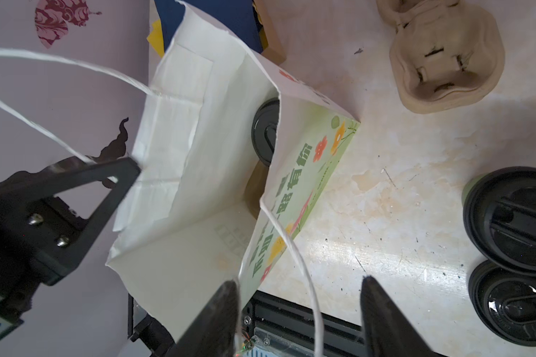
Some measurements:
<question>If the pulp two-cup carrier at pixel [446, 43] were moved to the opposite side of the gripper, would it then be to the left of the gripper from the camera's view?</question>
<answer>Yes.</answer>
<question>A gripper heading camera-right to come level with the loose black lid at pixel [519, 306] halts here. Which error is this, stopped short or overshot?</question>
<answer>Stopped short.</answer>
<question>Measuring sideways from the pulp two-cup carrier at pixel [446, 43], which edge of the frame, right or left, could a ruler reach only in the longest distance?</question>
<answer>Left.</answer>
